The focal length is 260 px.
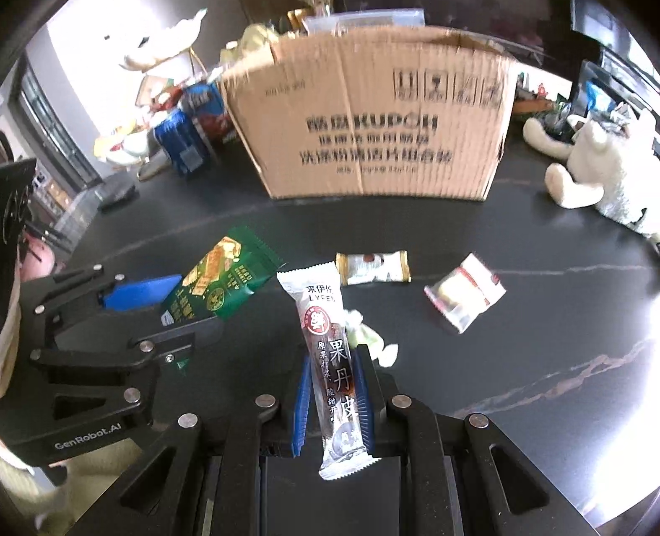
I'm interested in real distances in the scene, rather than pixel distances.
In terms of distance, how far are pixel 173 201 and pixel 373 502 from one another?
1.417ft

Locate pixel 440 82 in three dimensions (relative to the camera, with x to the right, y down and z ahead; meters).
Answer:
(0.075, -0.130, 0.133)

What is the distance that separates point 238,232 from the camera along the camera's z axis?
0.499 ft

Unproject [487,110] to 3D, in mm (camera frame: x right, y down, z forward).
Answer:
(116, -119, 140)

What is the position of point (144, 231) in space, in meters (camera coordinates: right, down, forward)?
(-0.281, -0.060, 0.318)

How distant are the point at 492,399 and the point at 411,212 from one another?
0.175 m

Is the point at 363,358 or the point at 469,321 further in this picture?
the point at 469,321

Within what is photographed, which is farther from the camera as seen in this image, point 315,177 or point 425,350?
point 315,177

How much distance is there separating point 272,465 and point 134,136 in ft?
1.613

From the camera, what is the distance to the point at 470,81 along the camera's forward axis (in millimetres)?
124

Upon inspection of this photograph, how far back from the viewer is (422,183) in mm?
224

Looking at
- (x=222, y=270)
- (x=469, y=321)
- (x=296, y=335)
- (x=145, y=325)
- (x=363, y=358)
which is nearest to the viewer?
(x=363, y=358)

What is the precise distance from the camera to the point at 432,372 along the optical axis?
0.515 ft

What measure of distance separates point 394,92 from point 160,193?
400 millimetres

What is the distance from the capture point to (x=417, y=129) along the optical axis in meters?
0.173

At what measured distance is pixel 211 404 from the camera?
172 mm

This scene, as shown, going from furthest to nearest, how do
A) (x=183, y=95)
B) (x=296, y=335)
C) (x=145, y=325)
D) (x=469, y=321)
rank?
(x=183, y=95)
(x=145, y=325)
(x=296, y=335)
(x=469, y=321)

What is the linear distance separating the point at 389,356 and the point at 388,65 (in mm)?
200

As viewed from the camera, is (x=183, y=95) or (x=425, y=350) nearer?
(x=425, y=350)

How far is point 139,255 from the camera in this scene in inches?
11.44

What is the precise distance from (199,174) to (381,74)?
32.7 cm

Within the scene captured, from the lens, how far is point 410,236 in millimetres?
218

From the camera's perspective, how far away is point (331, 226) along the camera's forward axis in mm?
240
